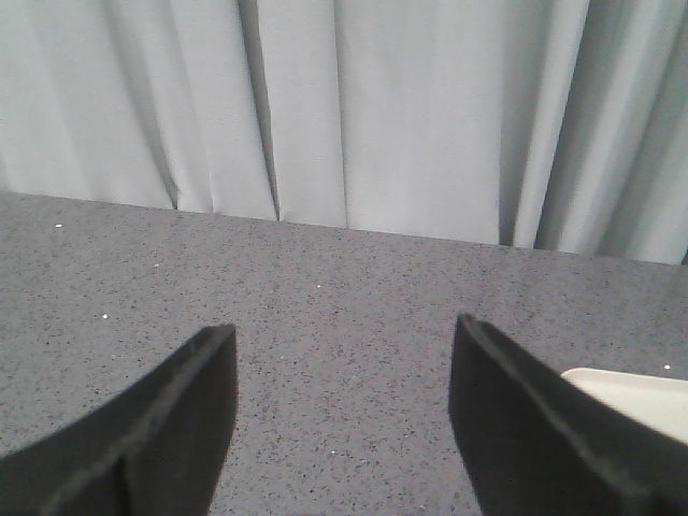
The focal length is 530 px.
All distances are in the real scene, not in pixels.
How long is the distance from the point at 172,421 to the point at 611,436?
0.204 ft

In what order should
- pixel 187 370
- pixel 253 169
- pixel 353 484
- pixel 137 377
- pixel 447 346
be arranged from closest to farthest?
pixel 187 370 < pixel 353 484 < pixel 137 377 < pixel 447 346 < pixel 253 169

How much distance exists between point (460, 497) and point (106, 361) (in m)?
0.32

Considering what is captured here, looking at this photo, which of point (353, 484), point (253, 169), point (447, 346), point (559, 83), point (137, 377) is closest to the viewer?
point (353, 484)

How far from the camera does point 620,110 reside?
558mm

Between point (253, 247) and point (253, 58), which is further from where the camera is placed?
point (253, 247)

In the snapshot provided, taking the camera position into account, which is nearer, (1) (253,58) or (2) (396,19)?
(2) (396,19)

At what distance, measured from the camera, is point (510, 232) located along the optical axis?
0.66 meters

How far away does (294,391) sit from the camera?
0.46 meters

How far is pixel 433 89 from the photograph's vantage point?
0.56 metres

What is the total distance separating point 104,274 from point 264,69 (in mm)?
285

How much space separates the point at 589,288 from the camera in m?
0.59

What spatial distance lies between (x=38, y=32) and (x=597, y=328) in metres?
0.67

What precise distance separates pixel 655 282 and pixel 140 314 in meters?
0.56

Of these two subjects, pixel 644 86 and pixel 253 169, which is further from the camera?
pixel 253 169

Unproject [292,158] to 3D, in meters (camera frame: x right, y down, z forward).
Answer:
(-0.062, -0.090, 0.625)

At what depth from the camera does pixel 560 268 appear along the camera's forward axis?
2.036 feet

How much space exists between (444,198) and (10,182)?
579 millimetres

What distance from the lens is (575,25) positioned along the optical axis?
51.0 cm

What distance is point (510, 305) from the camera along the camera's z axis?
0.56 meters

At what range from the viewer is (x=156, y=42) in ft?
1.91

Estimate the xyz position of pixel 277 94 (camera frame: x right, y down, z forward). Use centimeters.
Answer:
(-7.3, -15.3, 57.8)

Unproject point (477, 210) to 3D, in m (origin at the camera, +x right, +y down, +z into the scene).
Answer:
(0.161, -0.029, 0.638)
